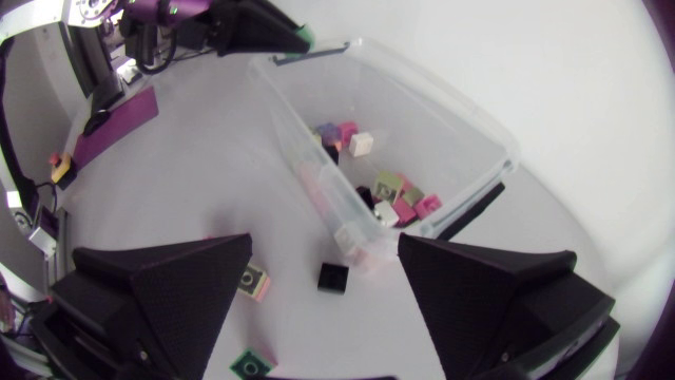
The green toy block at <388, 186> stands 63 mm high.
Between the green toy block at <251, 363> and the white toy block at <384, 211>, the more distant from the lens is the white toy block.
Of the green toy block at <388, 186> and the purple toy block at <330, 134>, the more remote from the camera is the purple toy block.
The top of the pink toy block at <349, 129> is 34 mm above the table.
